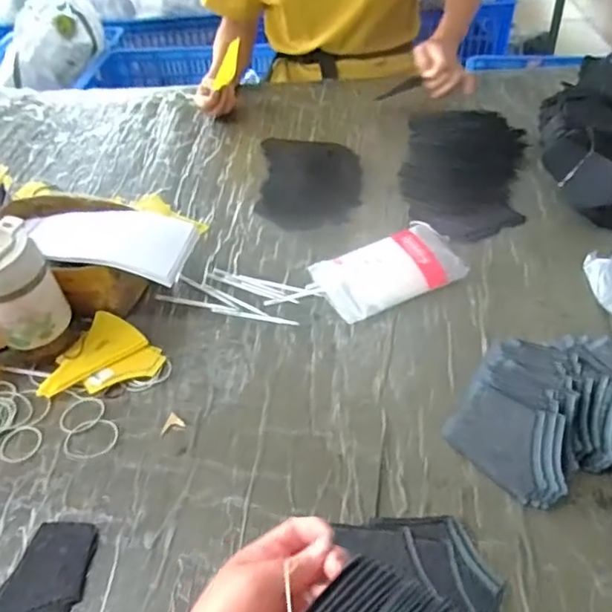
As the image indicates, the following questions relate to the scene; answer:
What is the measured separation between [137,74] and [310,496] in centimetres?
161.7

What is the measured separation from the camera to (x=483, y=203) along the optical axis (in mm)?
815

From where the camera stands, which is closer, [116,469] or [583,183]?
[116,469]

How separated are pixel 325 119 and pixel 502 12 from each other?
1.493 meters

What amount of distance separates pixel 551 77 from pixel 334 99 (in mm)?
382

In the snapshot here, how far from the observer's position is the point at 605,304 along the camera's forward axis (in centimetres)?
64.8

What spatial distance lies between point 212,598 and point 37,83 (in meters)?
1.643

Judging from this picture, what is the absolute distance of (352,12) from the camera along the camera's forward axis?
3.480 ft

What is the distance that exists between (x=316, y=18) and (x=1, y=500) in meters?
0.939

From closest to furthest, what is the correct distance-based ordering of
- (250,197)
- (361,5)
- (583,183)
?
(583,183), (250,197), (361,5)

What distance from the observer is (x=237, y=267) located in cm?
77.4

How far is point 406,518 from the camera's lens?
1.674 feet

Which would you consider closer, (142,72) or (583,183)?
(583,183)

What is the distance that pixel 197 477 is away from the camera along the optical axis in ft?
1.835

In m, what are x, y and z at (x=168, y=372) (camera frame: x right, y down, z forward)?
(-0.155, 0.075, 0.654)

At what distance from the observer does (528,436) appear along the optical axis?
52.0cm

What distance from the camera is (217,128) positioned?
102.5 centimetres

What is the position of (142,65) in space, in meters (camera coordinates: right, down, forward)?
(-0.503, -0.741, 1.789)

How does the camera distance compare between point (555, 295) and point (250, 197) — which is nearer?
point (555, 295)

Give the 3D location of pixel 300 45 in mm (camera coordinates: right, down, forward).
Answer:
(-11, -510, 1136)

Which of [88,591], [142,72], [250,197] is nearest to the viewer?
[88,591]

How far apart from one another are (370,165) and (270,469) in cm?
52.9

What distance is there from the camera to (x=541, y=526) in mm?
497
